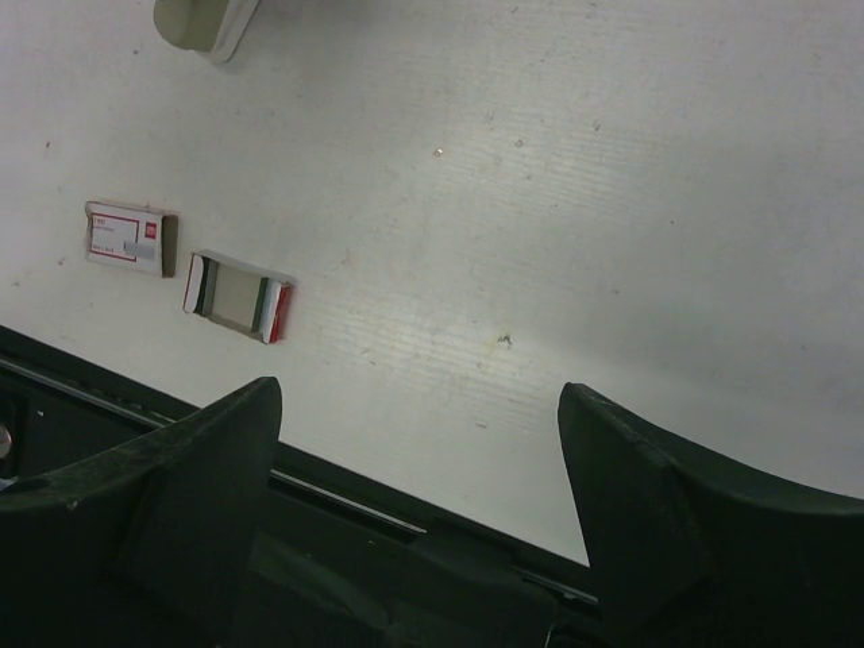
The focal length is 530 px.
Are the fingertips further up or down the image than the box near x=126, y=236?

down

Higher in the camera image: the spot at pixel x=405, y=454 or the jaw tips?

the jaw tips

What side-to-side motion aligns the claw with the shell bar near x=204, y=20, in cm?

11.7 to the left

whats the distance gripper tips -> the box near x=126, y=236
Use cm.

28.0

